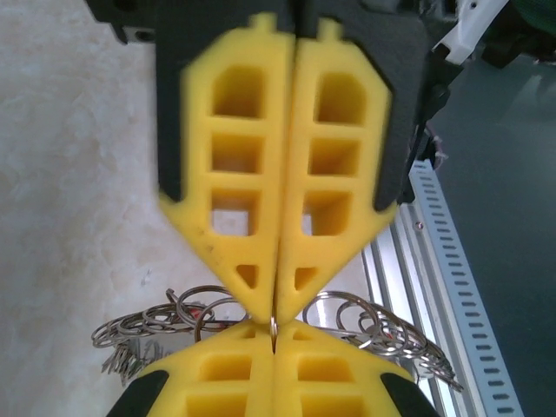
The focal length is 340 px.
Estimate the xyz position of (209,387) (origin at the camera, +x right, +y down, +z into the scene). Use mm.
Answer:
(-11, 31, 59)

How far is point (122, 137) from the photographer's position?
0.377 metres

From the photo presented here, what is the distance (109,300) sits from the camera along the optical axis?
288mm

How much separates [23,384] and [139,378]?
0.261m

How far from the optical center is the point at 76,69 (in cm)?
41.4

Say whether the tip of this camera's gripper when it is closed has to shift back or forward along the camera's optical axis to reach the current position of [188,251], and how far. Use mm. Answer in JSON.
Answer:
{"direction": "forward", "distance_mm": 232}

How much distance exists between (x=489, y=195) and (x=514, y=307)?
0.504 ft

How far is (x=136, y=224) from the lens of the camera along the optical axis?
329 mm

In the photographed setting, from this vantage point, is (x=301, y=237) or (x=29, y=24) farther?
(x=29, y=24)

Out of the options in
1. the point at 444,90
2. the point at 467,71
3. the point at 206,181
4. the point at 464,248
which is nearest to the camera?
the point at 206,181

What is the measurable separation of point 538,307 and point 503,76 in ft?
1.477

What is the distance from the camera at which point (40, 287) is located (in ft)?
0.924

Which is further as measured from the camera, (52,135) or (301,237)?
(52,135)

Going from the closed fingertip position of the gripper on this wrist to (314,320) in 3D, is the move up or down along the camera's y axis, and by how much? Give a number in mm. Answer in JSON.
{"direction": "down", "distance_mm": 67}

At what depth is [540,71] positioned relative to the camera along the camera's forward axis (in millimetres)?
666

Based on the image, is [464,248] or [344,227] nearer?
[344,227]

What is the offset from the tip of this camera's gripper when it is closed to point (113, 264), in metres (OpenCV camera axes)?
(-0.143, 0.013, 0.211)

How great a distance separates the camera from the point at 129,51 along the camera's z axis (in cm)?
45.0

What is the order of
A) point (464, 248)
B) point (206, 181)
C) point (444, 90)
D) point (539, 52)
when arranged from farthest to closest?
point (539, 52) > point (464, 248) > point (444, 90) > point (206, 181)

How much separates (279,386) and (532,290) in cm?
44.9

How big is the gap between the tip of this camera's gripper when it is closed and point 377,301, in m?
0.275

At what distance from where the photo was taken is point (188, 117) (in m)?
0.065

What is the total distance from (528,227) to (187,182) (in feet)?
1.688

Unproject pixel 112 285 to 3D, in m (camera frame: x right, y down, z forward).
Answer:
(-0.139, 0.064, 0.295)

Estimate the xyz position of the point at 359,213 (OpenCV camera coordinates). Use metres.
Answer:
(0.019, 0.000, 0.074)

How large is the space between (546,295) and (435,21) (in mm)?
425

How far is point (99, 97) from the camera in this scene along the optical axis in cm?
39.9
